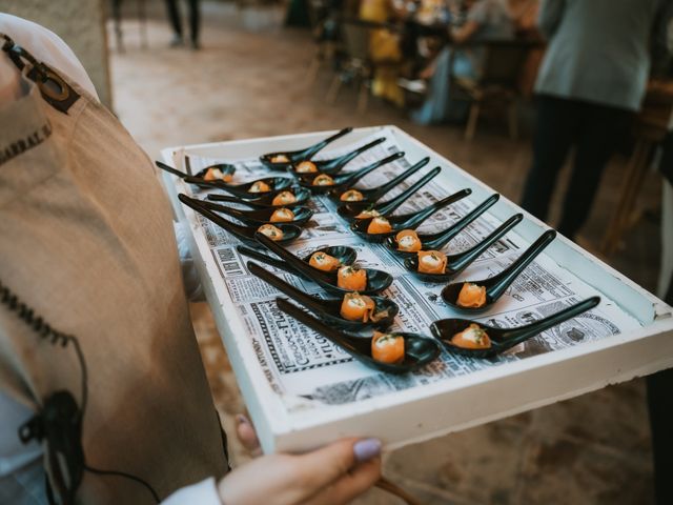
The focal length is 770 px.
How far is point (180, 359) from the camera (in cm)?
58.9
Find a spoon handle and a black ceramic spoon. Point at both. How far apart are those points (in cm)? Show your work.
Spoon handle: at (547, 322), depth ≈ 56.8 cm
Black ceramic spoon: at (504, 335), depth ≈ 57.1 cm
Gap across the image ≈ 3.3 cm
Depth gap = 57.1 - 56.8 = 0.3 cm
Distance = √(gap across the image² + depth gap²) = √(3.3² + 0.3²) = 3.3 cm
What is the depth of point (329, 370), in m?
0.54
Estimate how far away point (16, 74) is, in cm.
55.7
